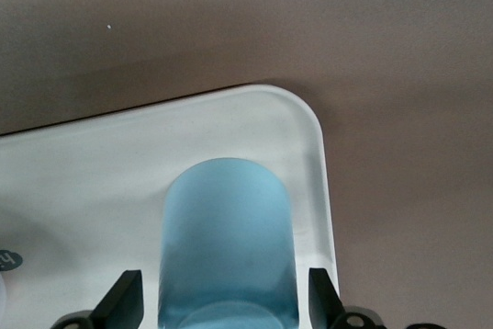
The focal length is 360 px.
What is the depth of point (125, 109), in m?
0.189
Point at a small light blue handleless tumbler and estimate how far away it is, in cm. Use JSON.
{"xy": [227, 268], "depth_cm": 13.4}
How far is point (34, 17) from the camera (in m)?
0.165
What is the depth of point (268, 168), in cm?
20.4
